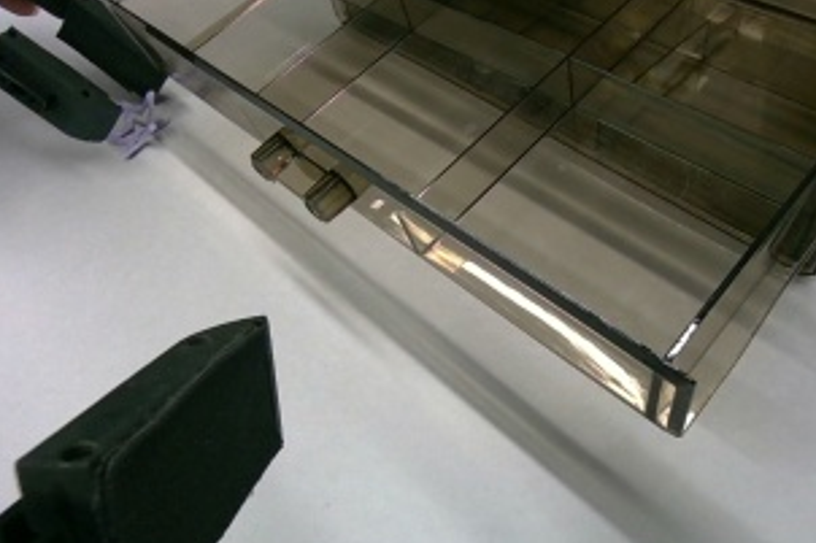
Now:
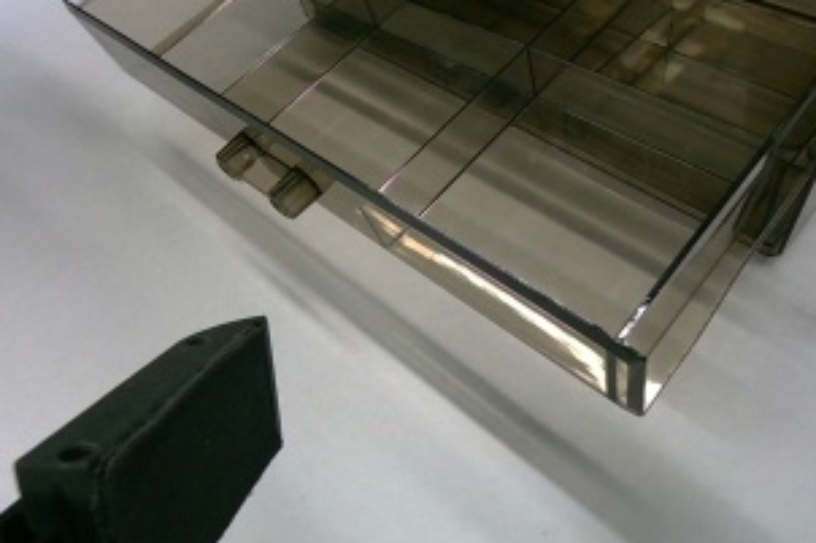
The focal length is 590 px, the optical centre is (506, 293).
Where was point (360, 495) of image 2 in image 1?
[385, 504]
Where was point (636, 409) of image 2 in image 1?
[676, 430]
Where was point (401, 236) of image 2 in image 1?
[434, 243]
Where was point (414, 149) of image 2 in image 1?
[451, 157]
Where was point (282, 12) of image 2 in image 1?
[312, 11]
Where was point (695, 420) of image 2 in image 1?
[727, 440]
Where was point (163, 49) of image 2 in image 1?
[196, 46]
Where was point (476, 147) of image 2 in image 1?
[511, 157]
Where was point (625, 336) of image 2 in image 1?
[673, 358]
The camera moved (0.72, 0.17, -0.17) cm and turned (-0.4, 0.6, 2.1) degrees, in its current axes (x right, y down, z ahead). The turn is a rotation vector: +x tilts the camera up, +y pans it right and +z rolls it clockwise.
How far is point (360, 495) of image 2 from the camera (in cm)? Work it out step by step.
Match in image 1: (385, 504)
Lens distortion: small
With the camera's turn undone = (385, 504) rotated by (0.4, -0.6, -2.1) degrees = (387, 504)
Shift in x = 387 - 360 = 27 px
Pixels from centre = 387 - 506 = -119 px
Depth = (focal length * move right - pixels from centre * move ahead) / shift = (590 * 0.72 - (-119) * (-0.17)) / 27 = (424.8 - 20.23) / 27 = 404.57 / 27 = 15.0 cm
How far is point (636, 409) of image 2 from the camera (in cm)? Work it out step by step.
Match in image 1: (676, 430)
Lens distortion: small
With the camera's turn undone = (676, 430) rotated by (0.4, -0.6, -2.1) degrees = (674, 419)
Shift in x = 674 - 636 = 38 px
Pixels from centre = 674 - 506 = 168 px
Depth = (focal length * move right - pixels from centre * move ahead) / shift = (590 * 0.72 - 168 * (-0.17)) / 38 = (424.8 - (-28.56)) / 38 = 453.36 / 38 = 11.9 cm
